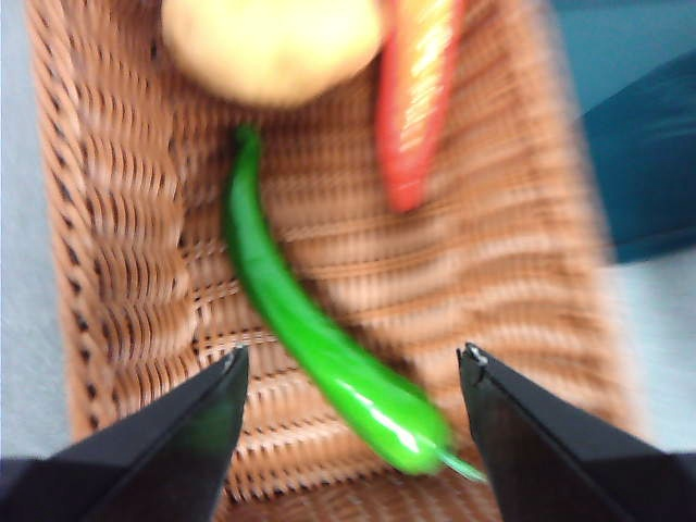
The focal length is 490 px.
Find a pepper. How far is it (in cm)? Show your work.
Location: (317, 338)
Edge pixels: (230, 182), (424, 473)
Span in pixels = sqrt((424 - 230)**2 + (473 - 182)**2) = 350 px
Physical span ~ 14.4 cm
Distance from the camera = focal length * physical span / span in pixels = 490 * 14.4 / 350 = 20.2 cm
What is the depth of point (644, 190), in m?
0.276
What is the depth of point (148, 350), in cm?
18.0
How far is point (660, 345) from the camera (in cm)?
26.7
